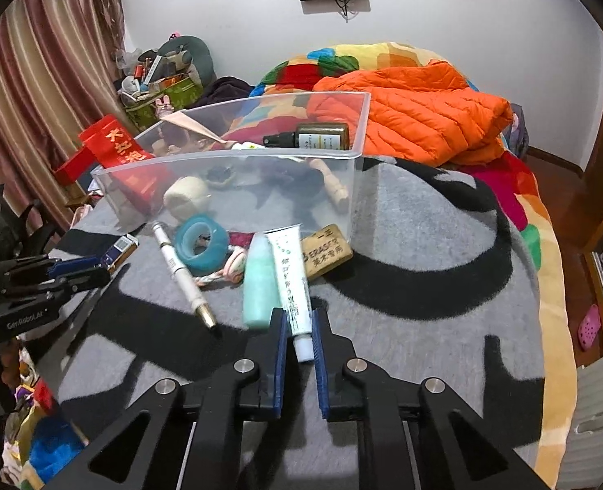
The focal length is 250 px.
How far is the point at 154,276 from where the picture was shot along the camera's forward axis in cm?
17.8

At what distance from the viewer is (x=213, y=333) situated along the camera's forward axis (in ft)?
0.46

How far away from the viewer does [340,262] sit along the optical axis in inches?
6.02

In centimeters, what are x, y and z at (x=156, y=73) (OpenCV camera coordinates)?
(-104.7, -127.7, 131.3)

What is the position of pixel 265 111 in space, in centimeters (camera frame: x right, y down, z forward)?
(-4.1, -15.7, 26.7)

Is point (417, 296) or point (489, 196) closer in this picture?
point (417, 296)

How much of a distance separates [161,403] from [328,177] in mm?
131

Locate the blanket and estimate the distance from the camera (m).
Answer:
[424,237], 0.175 m

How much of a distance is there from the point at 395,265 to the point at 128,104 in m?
2.18

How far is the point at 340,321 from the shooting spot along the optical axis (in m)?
0.14

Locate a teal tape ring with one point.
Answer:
(200, 243)

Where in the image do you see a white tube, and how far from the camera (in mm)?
(291, 270), 143 mm

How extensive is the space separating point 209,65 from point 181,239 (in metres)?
1.89

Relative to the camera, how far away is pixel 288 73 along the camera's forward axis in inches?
28.01

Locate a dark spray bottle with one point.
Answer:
[322, 136]

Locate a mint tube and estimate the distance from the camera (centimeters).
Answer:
(260, 282), 14.2 centimeters

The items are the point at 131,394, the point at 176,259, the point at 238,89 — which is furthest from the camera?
the point at 238,89

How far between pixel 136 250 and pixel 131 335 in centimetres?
9.6

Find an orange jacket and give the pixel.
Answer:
(416, 106)

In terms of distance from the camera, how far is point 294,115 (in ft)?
0.86

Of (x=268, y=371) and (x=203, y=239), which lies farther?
(x=203, y=239)

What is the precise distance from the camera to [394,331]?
0.431ft

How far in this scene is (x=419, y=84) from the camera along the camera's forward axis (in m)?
0.47
